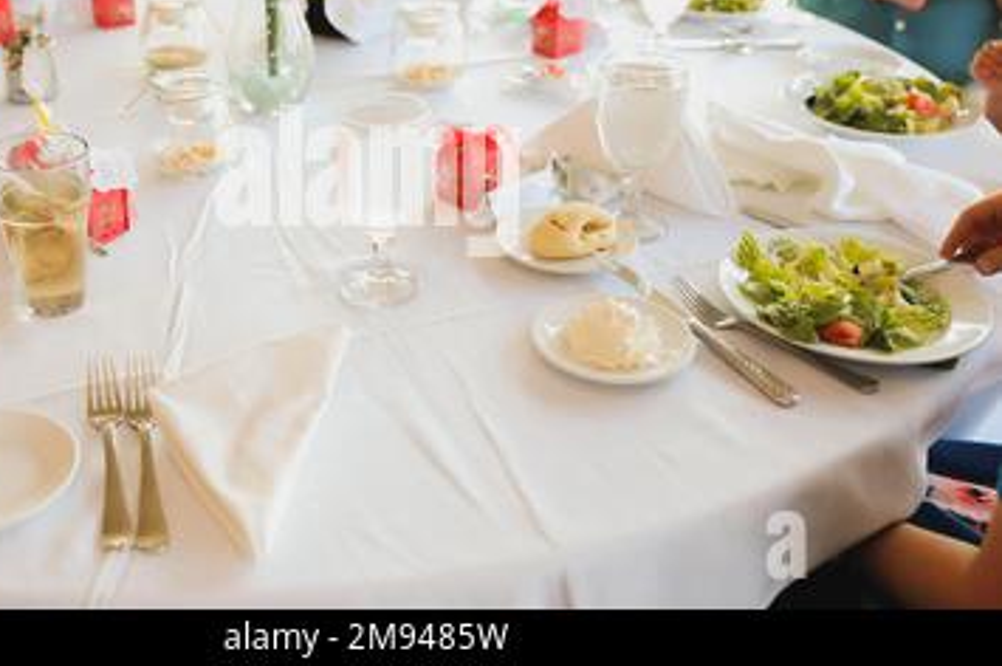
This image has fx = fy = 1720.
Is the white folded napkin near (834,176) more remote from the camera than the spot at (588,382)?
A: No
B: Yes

B

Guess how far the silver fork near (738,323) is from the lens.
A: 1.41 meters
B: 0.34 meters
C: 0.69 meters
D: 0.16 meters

A

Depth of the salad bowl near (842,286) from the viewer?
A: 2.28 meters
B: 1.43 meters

B

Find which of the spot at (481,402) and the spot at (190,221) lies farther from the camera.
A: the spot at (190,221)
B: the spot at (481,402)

A

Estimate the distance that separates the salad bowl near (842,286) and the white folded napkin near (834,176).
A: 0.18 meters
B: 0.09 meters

A

